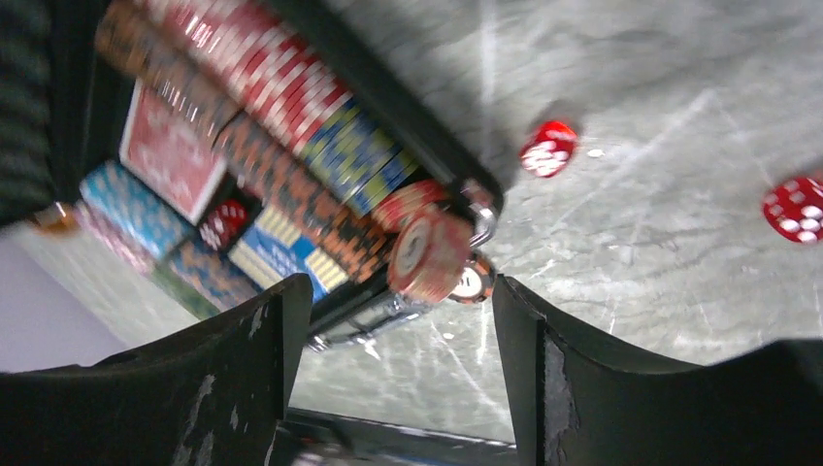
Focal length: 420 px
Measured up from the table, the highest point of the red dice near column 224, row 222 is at 3.0 cm.
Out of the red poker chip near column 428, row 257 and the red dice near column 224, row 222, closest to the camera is the red poker chip.
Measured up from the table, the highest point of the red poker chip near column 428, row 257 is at 7.3 cm.
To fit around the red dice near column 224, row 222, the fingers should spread 2.1 cm.
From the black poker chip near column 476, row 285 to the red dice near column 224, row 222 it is 17.0 cm.
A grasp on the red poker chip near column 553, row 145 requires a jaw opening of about 2.4 cm.
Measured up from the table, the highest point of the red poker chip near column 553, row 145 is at 1.8 cm.
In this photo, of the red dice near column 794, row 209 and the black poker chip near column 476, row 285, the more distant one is the black poker chip.
